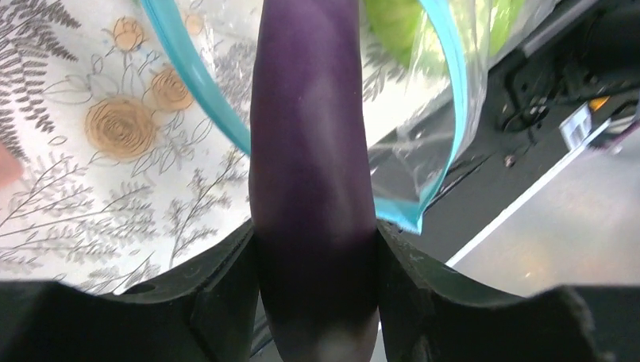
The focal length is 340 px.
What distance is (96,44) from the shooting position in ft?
0.664

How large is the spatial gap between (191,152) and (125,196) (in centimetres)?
5.1

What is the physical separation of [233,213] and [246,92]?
86 millimetres

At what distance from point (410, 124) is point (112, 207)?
0.741 ft

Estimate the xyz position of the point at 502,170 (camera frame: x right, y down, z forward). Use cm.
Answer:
(16.8, -1.0, 31.1)

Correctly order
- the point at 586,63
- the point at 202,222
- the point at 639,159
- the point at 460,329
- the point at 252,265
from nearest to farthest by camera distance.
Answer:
1. the point at 460,329
2. the point at 252,265
3. the point at 202,222
4. the point at 586,63
5. the point at 639,159

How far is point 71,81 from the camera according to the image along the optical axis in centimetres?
20.3

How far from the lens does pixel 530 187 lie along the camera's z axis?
0.327 meters

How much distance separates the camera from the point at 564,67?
29.6 centimetres

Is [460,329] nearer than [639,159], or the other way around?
[460,329]

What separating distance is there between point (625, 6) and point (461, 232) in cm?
22.9

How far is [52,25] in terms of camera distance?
0.638 feet

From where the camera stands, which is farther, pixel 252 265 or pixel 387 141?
pixel 387 141

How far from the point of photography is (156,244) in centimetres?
23.7

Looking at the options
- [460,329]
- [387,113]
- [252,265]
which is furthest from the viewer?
[387,113]

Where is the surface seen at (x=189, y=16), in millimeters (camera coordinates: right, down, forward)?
(-82, -103, 214)

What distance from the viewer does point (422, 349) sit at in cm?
6.9

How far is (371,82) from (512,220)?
200 millimetres

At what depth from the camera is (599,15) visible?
0.961 feet

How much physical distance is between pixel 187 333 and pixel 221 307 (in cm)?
1.9

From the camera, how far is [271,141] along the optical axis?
119mm

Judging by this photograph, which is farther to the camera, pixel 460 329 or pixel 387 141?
pixel 387 141

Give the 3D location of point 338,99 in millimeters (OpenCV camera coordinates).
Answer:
(6, -28, 117)
